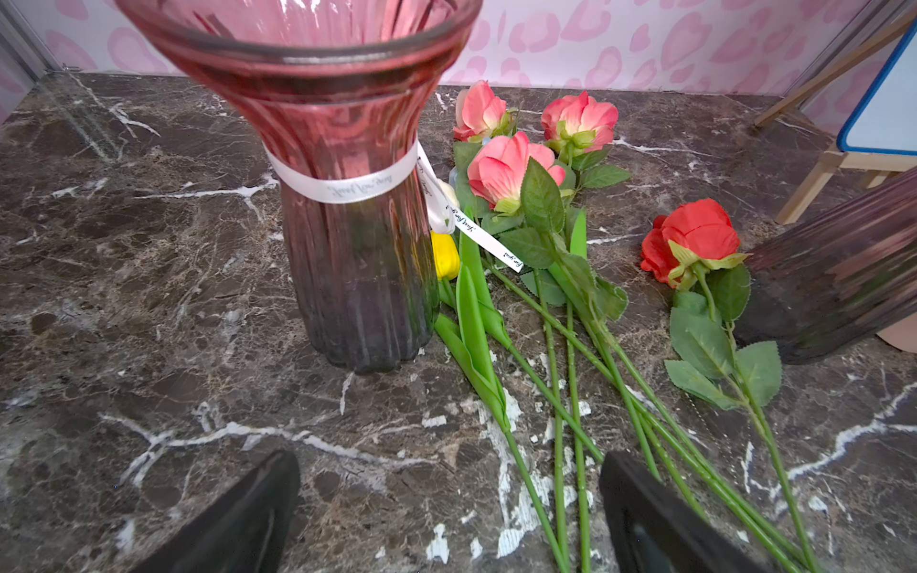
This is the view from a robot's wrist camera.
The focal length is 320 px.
Is the pointing axis of your fingers within 30 millimetres of the banded vase near (346,224)? Write 1 for yes and 0 for no. 0
What depth would a depth sensor at the camera report for the banded vase near (346,224)? 133 millimetres.
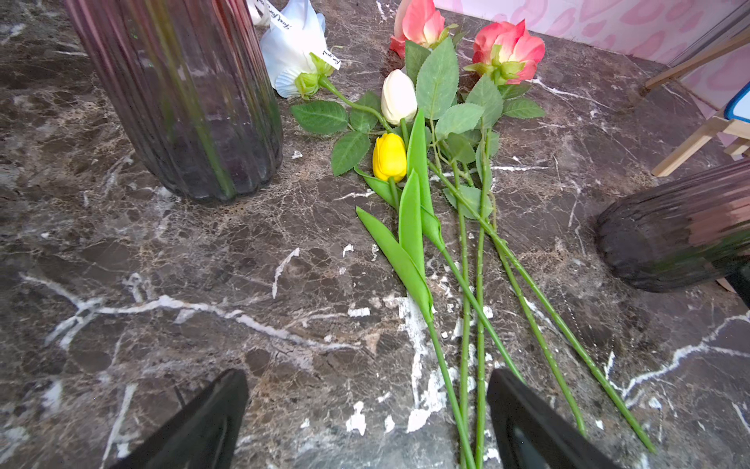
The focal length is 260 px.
Is the pointing axis of your fingers within 50 millimetres of the cream tulip near (399,97)? Write 1 for yes and 0 for no. 0
What depth would a depth sensor at the camera report for the loose stems? 228 millimetres.
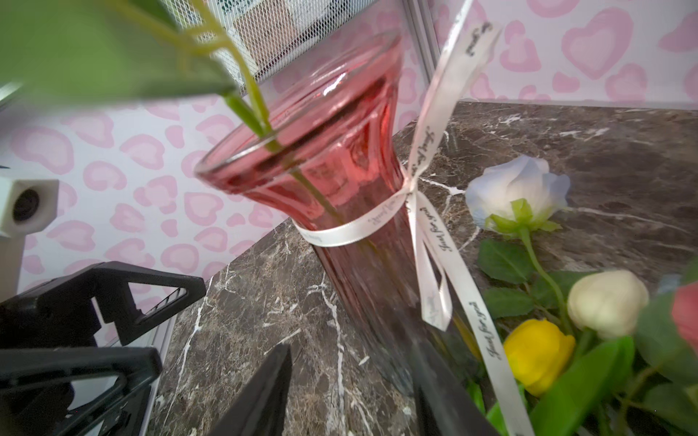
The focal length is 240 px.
What depth would a depth sensor at the camera report for the yellow tulip near (537,355)? 159 millimetres.
